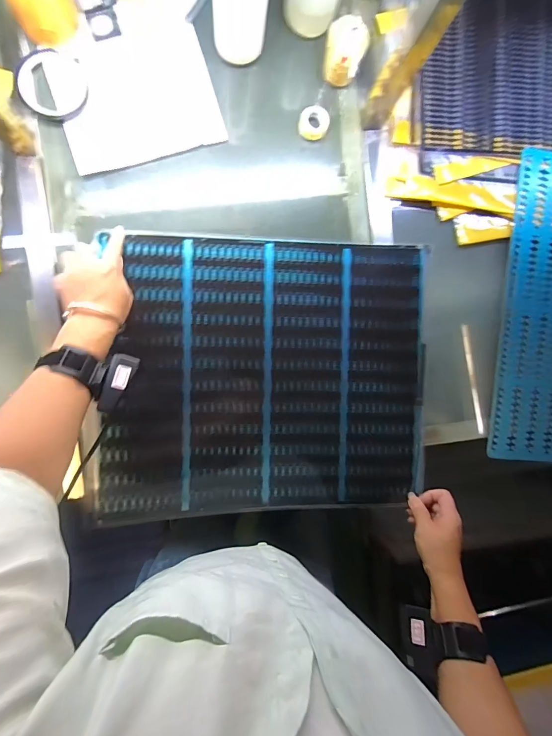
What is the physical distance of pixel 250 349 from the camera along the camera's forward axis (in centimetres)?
51.1

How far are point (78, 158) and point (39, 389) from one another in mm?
346

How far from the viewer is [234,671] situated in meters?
0.209

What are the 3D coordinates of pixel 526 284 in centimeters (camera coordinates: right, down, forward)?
(39.5, -13.0, 56.8)

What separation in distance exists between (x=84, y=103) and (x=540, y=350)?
31.29 inches

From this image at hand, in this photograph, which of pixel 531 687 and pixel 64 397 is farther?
pixel 531 687

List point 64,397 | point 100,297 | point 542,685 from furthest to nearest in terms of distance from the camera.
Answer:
point 542,685 > point 100,297 > point 64,397

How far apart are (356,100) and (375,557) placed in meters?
1.167

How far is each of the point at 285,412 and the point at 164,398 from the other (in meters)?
0.182

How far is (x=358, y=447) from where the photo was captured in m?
0.537

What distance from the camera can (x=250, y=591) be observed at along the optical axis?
11.10 inches

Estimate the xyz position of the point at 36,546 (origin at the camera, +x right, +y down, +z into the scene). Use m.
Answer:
(-0.174, 0.130, 0.235)

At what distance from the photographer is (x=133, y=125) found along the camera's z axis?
0.493 meters

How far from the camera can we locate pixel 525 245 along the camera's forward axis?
57.3 centimetres

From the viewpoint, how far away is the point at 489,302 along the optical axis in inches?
22.88

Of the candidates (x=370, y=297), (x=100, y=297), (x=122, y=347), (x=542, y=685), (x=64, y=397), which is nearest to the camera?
(x=64, y=397)

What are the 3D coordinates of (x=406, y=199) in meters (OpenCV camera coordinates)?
(0.196, -0.255, 0.539)

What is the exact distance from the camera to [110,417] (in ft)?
1.485

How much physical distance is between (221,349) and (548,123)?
2.050ft

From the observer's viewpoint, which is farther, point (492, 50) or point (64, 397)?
point (492, 50)

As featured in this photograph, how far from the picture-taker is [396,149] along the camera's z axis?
0.538 meters

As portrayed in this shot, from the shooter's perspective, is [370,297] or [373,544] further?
[373,544]

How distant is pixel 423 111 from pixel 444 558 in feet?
2.133
